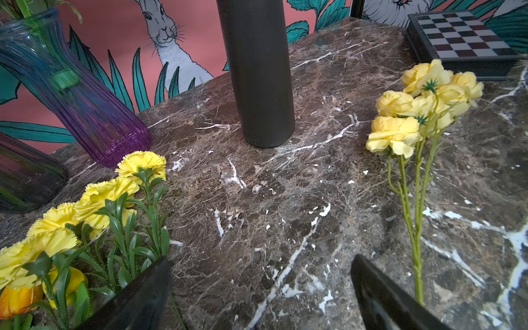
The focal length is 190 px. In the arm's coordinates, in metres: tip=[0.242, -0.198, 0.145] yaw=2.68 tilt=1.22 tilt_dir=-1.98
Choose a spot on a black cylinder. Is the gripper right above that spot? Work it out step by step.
Black cylinder: at (252, 19)
Going straight down, the gripper lands at: (277, 304)
Gap right in the image ≈ 0.001 m
Gap up in the image ≈ 0.212 m
Image right, in the arm's axes = (cos(yaw), sin(yaw)) = (cos(2.68), sin(2.68)) = (-0.895, 0.445)
Image up, in the arm's axes = (-sin(yaw), cos(yaw)) = (-0.445, -0.895)
Move = gap right × image right + gap up × image up = 0.001 × (-0.895, 0.445) + 0.212 × (-0.445, -0.895) = (-0.095, -0.189) m
Goal = tip + move = (0.242, -0.198) + (-0.095, -0.189) = (0.147, -0.387) m
Distance to move = √((-0.095)² + (-0.189)²) = 0.212 m
Lined up (within 0.02 m)? 0.212 ≥ 0.02, so no
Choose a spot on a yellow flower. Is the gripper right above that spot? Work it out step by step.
Yellow flower: at (395, 133)
Going straight down, the gripper lands at: (277, 304)
Gap right in the image ≈ 0.170 m
Gap up in the image ≈ 0.159 m
Image right, in the arm's axes = (cos(yaw), sin(yaw)) = (cos(2.68), sin(2.68)) = (-0.895, 0.445)
Image up, in the arm's axes = (-sin(yaw), cos(yaw)) = (-0.445, -0.895)
Move = gap right × image right + gap up × image up = 0.170 × (-0.895, 0.445) + 0.159 × (-0.445, -0.895) = (-0.223, -0.067) m
Goal = tip + move = (0.242, -0.198) + (-0.223, -0.067) = (0.019, -0.265) m
Distance to move = √((-0.223)² + (-0.067)²) = 0.233 m
Lined up (within 0.02 m)? 0.233 ≥ 0.02, so no
